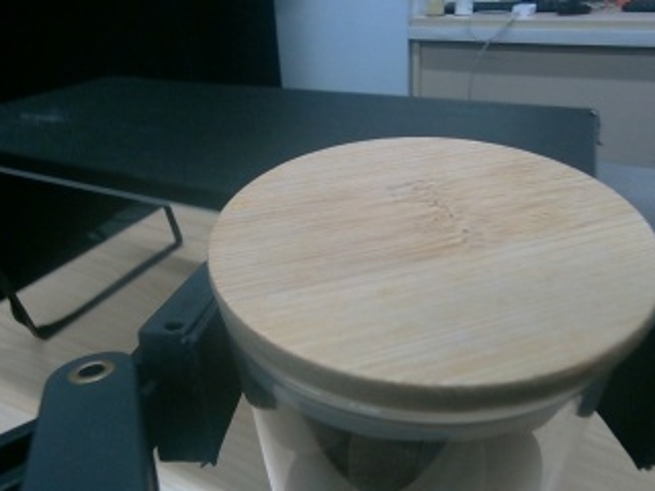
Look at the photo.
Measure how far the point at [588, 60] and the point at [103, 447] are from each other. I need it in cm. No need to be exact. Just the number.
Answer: 153
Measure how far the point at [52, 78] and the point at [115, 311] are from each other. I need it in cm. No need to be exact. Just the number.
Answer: 104
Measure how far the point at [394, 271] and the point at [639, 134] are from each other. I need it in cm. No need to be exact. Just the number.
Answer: 156
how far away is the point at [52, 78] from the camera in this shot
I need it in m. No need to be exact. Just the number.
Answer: 1.25
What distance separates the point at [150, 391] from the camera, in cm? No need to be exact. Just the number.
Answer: 7
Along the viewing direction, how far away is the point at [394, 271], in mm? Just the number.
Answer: 60
